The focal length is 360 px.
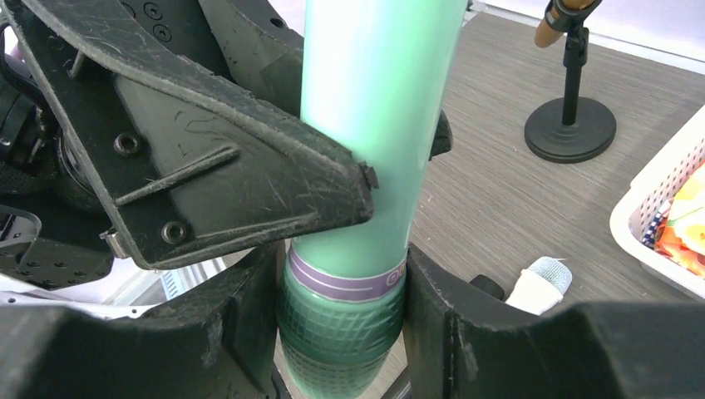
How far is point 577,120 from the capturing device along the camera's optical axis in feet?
1.63

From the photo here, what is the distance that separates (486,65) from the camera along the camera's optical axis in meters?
0.64

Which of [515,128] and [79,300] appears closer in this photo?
[515,128]

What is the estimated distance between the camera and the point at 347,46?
0.232 ft

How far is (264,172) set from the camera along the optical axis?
8.6cm

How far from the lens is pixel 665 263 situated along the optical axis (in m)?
0.30

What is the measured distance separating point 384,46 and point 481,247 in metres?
0.46

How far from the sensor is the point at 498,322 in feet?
0.21

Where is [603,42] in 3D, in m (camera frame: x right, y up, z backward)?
(0.408, 0.257, -0.566)

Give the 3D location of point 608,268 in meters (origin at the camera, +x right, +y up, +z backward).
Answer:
(0.299, -0.075, -0.409)

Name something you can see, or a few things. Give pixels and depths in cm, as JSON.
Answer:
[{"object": "round-based stand", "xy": [572, 130], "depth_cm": 49.2}]

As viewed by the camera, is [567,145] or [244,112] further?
[567,145]

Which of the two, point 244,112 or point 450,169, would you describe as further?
point 450,169

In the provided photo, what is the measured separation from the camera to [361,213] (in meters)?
0.08

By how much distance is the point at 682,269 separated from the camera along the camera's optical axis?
29.8 cm

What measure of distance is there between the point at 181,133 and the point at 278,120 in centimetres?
3.5

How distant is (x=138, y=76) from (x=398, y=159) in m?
0.07

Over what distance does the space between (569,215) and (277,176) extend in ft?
1.57
